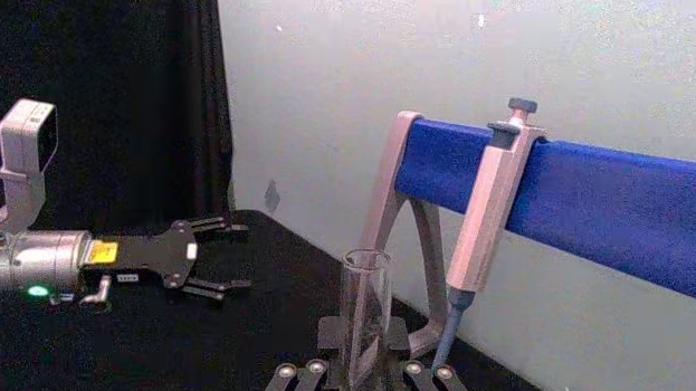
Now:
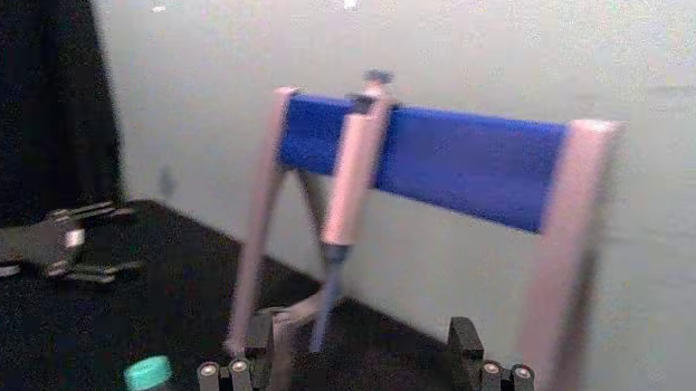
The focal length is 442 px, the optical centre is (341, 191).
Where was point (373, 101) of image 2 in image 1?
[515, 132]
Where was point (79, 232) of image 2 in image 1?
[197, 245]
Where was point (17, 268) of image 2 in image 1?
[137, 277]
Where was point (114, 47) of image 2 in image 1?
[234, 63]
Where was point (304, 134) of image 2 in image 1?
[425, 162]
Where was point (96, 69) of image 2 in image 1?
[217, 84]
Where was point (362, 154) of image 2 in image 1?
[498, 192]
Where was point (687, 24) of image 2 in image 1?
out of view
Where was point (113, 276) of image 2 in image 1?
[225, 293]
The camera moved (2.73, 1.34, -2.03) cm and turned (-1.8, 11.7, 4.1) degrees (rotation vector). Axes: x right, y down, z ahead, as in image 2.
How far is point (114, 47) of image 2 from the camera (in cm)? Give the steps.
Same point in image 1: (234, 63)
Lens distortion: small
Corrected for the turn = (234, 63) rotated by (1.8, -11.7, -4.1) degrees = (120, 49)
Parallax in x = 120 - 114 = 6 px, too small to triangulate
Depth by eye ~ 89.3 cm
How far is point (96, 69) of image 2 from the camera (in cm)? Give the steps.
Same point in image 1: (217, 84)
Lens distortion: small
Corrected for the turn = (217, 84) rotated by (1.8, -11.7, -4.1) degrees = (102, 73)
Parallax in x = 102 - 96 = 6 px, too small to triangulate
Depth by eye ~ 92.5 cm
